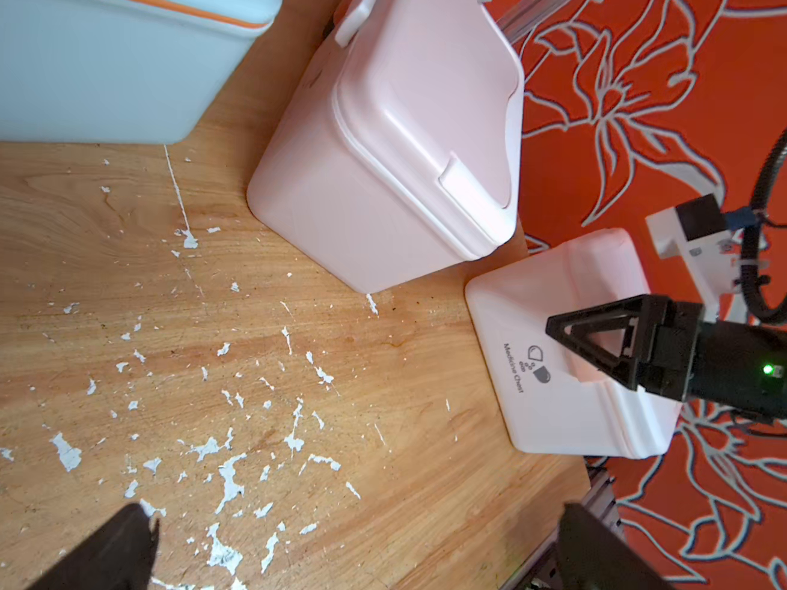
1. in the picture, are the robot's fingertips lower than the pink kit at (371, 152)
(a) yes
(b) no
(a) yes
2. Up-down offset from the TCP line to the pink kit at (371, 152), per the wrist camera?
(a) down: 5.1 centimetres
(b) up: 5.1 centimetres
(b) up: 5.1 centimetres
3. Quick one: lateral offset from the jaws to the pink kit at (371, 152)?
right: 0.9 centimetres
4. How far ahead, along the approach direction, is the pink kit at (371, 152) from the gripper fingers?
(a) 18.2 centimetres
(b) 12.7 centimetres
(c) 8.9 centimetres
(a) 18.2 centimetres
